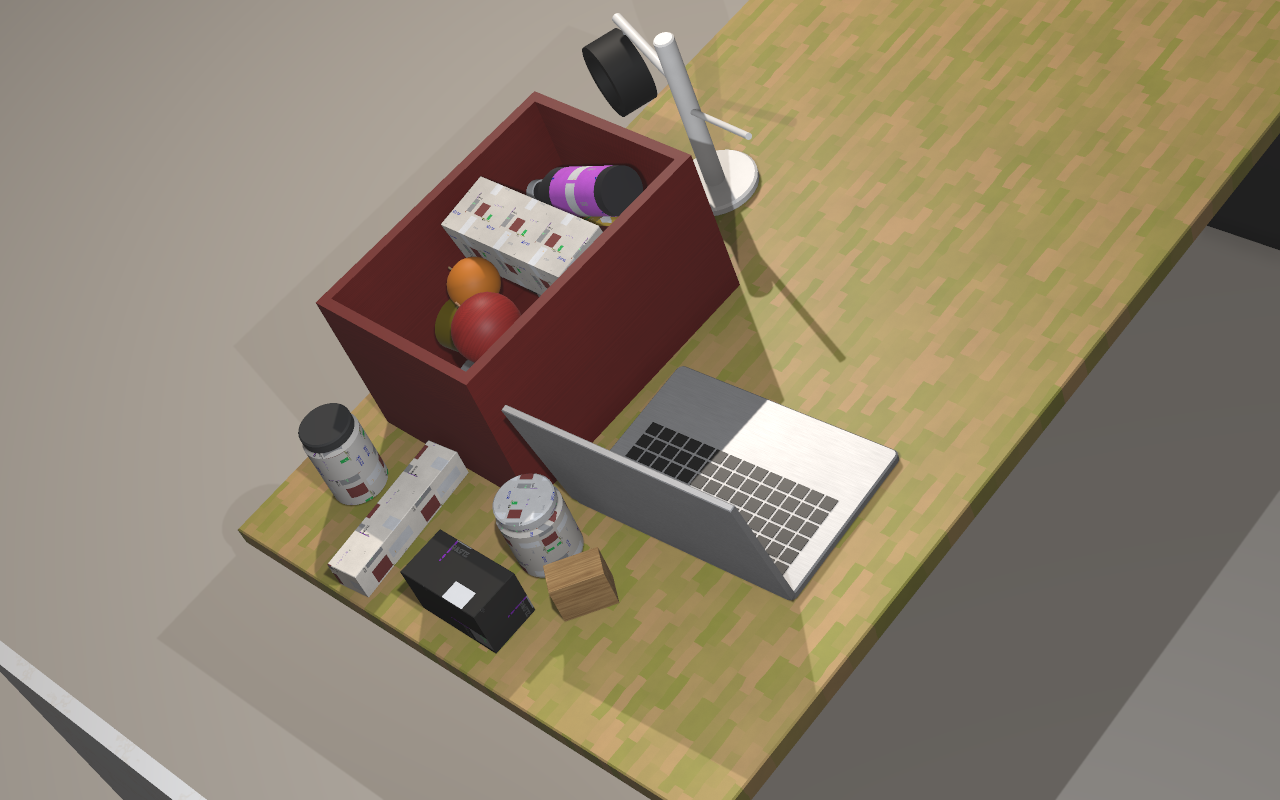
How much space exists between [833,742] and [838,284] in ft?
2.68

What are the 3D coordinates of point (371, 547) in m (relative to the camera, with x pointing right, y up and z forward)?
(-0.304, -0.167, 2.350)

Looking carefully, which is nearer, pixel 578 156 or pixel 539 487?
pixel 539 487

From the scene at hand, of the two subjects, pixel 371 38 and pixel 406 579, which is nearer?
pixel 406 579

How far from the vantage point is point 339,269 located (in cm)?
395.4

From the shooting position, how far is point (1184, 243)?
2360 mm

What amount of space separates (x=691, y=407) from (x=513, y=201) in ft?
1.03

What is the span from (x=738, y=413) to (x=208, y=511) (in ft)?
5.12

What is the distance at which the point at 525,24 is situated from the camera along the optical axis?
14.026 feet

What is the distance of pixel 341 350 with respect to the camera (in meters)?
3.81

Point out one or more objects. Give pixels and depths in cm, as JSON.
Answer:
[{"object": "block", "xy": [580, 584], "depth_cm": 221.4}, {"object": "box", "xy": [468, 590], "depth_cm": 222.8}]

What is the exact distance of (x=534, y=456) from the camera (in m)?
2.34

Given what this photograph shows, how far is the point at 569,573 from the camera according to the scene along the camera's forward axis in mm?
2222

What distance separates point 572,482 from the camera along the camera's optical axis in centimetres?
229.2

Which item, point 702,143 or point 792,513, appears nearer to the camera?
point 792,513

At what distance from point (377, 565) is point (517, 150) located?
1.742 feet

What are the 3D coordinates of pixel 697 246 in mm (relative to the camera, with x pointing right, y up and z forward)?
(67, 179, 2416)

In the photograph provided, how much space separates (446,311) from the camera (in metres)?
2.44
